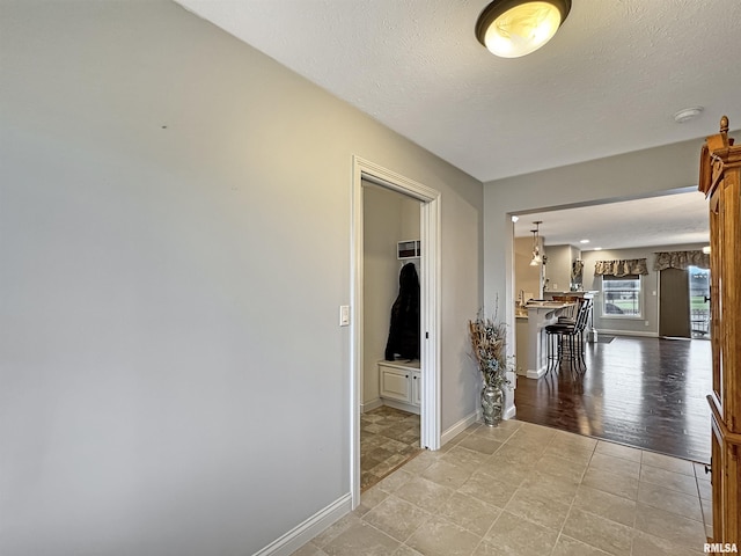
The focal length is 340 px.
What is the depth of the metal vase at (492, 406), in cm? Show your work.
Opposite edges: (493, 386), (491, 426)
True size ≈ 38.3 cm
Apparent size = √((493 - 491)² + (426 - 386)²) = 40 px
Distance from the camera = focal length × true size / apparent size = 340 × 38.3 / 40 = 325.5 cm
